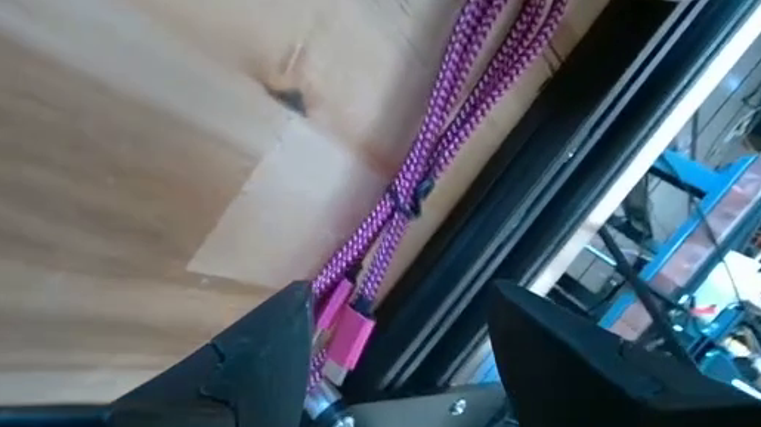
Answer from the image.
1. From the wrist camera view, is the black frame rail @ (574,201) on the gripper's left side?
no
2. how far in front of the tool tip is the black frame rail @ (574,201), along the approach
Roughly 10.2 centimeters.
